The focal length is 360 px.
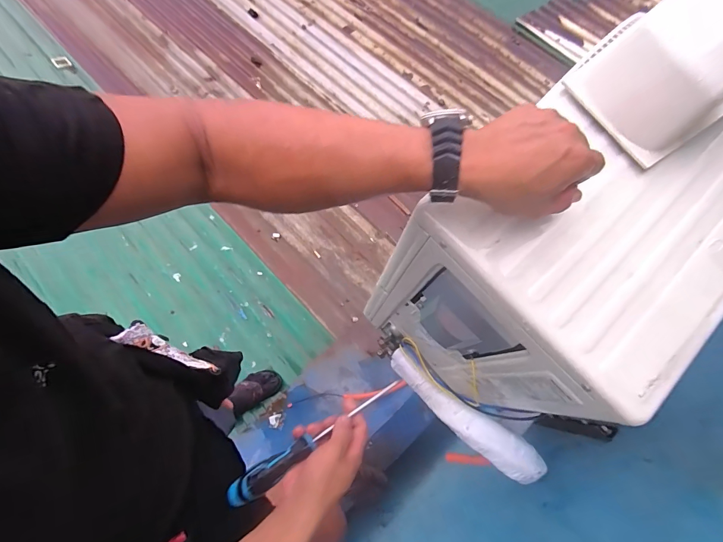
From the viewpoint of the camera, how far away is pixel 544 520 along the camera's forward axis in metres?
0.628

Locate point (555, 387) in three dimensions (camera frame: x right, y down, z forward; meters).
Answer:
(0.209, 0.126, 0.384)

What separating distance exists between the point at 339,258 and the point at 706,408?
1244 millimetres

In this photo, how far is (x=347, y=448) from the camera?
0.438 meters

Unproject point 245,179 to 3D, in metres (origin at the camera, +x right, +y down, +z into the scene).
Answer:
(-0.098, -0.077, 0.303)

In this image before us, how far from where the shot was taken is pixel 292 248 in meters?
1.608

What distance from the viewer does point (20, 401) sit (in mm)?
211

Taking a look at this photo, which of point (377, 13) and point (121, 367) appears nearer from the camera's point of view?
point (121, 367)

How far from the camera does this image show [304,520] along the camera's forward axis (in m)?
0.379

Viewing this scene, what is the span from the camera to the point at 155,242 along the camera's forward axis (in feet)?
5.140

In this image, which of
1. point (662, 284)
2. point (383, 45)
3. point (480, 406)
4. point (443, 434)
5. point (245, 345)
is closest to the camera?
point (662, 284)

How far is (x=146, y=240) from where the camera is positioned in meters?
1.562

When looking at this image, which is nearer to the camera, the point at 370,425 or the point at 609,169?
the point at 609,169

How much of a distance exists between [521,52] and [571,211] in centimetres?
241.5

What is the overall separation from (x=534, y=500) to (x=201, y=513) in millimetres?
618

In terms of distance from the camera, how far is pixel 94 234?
1513 mm

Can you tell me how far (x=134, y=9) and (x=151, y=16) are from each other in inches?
4.28

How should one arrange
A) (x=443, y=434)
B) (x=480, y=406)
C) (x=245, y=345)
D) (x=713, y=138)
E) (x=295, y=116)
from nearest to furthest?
(x=295, y=116) < (x=713, y=138) < (x=480, y=406) < (x=443, y=434) < (x=245, y=345)

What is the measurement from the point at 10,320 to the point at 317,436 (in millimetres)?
359

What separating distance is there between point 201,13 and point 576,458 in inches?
114.73

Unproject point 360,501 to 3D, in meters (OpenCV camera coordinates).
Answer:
(-0.005, 0.717, 1.110)

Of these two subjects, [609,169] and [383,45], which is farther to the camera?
[383,45]

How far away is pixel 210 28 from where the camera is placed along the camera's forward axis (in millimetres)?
2179
